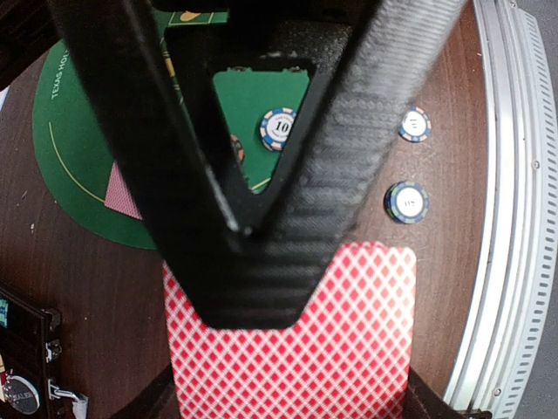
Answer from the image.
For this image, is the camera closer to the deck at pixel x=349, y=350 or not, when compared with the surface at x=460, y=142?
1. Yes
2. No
1. Yes
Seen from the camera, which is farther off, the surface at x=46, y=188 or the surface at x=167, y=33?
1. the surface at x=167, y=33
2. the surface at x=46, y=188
2. the surface at x=46, y=188
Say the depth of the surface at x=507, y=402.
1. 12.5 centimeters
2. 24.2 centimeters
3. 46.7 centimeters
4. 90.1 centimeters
2. 24.2 centimeters
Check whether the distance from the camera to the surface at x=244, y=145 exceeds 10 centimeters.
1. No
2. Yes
2. Yes
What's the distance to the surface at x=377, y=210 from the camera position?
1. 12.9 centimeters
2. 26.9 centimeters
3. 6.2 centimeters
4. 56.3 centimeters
2. 26.9 centimeters
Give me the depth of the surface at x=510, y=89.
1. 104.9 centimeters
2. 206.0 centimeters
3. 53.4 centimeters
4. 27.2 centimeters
4. 27.2 centimeters
